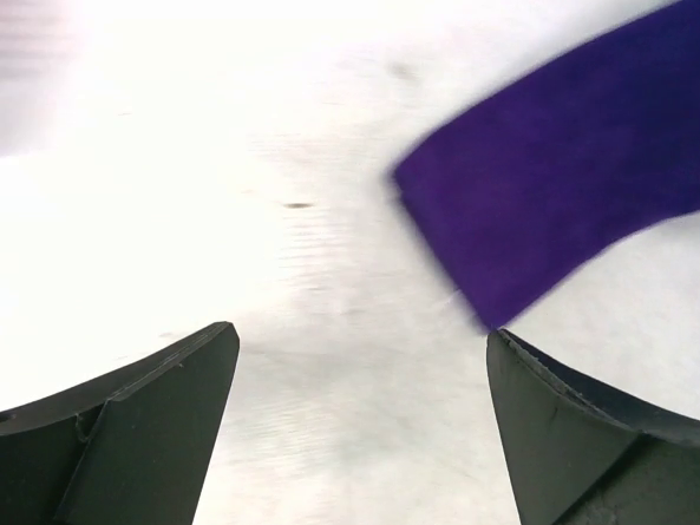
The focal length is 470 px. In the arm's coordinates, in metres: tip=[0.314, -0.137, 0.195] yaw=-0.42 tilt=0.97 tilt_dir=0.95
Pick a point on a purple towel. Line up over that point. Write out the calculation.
Purple towel: at (579, 172)
Going straight down, the gripper lands at: (299, 322)
Error right in the image ≈ 0.185 m
Error up in the image ≈ 0.105 m
Image right, in the arm's axes = (cos(yaw), sin(yaw)) = (cos(-0.42), sin(-0.42)) = (0.913, -0.408)
Image up, in the arm's axes = (-sin(yaw), cos(yaw)) = (0.408, 0.913)
Move = error right * image right + error up * image up = 0.185 * (0.913, -0.408) + 0.105 * (0.408, 0.913) = (0.212, 0.020) m
Target = tip + move = (0.314, -0.137) + (0.212, 0.020) = (0.526, -0.117) m
Length of the move = sqrt(0.212^2 + 0.020^2) = 0.213 m
Lined up before moving (within 0.02 m)? 0.213 >= 0.02, so no
